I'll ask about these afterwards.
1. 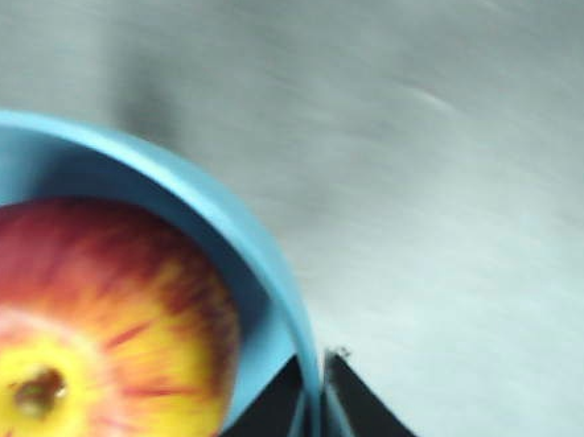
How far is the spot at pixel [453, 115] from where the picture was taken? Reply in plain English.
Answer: The estimated depth of the spot at pixel [453, 115] from the camera is 0.212 m.
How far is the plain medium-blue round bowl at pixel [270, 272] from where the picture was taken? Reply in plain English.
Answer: Seen from the camera, the plain medium-blue round bowl at pixel [270, 272] lies at a depth of 0.114 m.
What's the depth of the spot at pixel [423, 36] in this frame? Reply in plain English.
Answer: The spot at pixel [423, 36] sits 0.210 m from the camera.
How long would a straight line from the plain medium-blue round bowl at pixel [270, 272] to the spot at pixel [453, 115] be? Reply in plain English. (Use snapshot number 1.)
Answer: The vector from the plain medium-blue round bowl at pixel [270, 272] to the spot at pixel [453, 115] has a length of 0.125 m.
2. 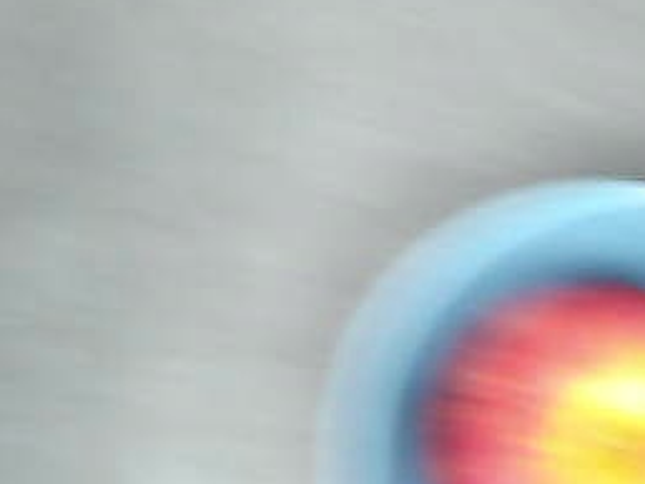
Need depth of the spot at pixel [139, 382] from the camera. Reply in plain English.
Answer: Seen from the camera, the spot at pixel [139, 382] lies at a depth of 0.339 m.
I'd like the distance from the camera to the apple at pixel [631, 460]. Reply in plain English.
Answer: The picture puts the apple at pixel [631, 460] at a depth of 0.225 m.
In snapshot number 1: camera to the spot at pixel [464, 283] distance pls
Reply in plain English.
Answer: The spot at pixel [464, 283] has a depth from the camera of 0.219 m.
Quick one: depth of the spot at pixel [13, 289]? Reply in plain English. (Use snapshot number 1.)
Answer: The distance from the camera to the spot at pixel [13, 289] is 0.120 m.
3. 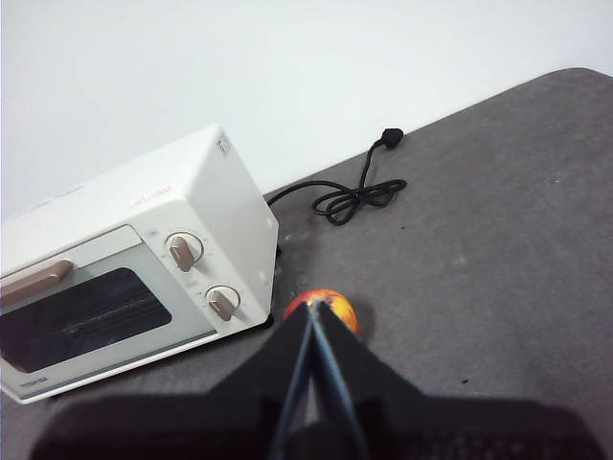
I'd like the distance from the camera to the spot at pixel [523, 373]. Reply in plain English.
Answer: The picture puts the spot at pixel [523, 373] at a depth of 0.351 m.
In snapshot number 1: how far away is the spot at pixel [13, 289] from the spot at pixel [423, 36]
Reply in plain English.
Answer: Taking depth into account, the spot at pixel [423, 36] and the spot at pixel [13, 289] are 0.156 m apart.
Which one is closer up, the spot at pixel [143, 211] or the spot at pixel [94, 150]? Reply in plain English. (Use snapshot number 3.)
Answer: Comparing how far the spot at pixel [143, 211] and the spot at pixel [94, 150] are from the camera, the nearer is the spot at pixel [143, 211].
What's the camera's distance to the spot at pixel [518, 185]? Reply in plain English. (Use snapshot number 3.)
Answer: The camera depth at the spot at pixel [518, 185] is 0.544 m.
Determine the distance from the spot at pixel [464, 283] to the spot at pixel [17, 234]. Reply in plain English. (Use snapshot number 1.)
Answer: A straight line from the spot at pixel [464, 283] to the spot at pixel [17, 234] would be 0.154 m long.
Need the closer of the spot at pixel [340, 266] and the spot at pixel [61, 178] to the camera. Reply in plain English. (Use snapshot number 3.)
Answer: For the spot at pixel [340, 266] versus the spot at pixel [61, 178], closer to the camera is the spot at pixel [340, 266].
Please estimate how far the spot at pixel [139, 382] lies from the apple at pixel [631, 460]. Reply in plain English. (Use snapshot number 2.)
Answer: The actual distance between the spot at pixel [139, 382] and the apple at pixel [631, 460] is close to 0.164 m.
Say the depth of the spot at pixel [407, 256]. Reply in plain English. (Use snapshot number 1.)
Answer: Relative to the camera, the spot at pixel [407, 256] sits at a depth of 0.222 m.
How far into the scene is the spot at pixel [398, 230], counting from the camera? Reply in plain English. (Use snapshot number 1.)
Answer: Relative to the camera, the spot at pixel [398, 230] sits at a depth of 0.222 m.
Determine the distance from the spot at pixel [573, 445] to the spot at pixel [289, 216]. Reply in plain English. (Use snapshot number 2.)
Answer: distance from the spot at pixel [573, 445] to the spot at pixel [289, 216] is roughly 0.132 m
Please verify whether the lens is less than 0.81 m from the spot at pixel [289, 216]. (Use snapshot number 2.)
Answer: yep
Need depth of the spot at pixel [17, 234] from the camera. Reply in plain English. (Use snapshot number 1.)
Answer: Measured from the camera, the spot at pixel [17, 234] is 0.125 m away.
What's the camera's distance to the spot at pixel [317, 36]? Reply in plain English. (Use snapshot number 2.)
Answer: From where the picture was taken, the spot at pixel [317, 36] is about 0.345 m away.
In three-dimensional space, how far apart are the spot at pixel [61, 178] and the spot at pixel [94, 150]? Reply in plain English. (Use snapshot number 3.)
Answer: The spot at pixel [61, 178] and the spot at pixel [94, 150] sit about 0.095 m from each other.
